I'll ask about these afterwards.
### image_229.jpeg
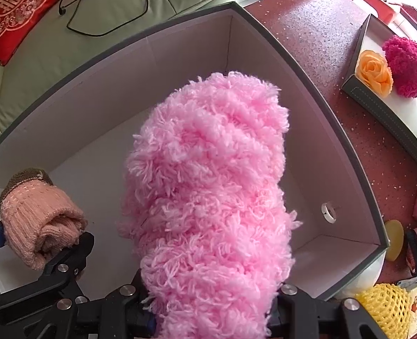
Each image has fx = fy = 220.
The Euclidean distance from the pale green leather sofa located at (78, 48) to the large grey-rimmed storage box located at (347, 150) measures 524 mm.
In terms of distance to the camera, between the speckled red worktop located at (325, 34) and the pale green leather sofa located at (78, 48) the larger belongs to the pale green leather sofa.
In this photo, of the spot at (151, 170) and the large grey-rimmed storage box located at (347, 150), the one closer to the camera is the spot at (151, 170).
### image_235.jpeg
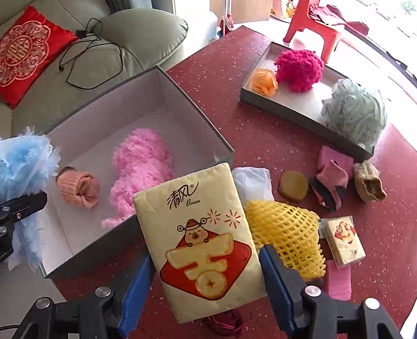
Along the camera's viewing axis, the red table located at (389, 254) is 283 mm out.
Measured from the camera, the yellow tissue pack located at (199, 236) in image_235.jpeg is 99 mm away.
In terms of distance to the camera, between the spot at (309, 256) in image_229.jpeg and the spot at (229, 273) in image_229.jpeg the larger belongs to the spot at (309, 256) in image_229.jpeg.
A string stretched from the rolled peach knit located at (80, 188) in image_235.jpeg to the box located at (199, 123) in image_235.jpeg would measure 201 mm.
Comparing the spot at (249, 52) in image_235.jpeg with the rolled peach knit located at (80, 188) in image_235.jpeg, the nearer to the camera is the rolled peach knit located at (80, 188) in image_235.jpeg.
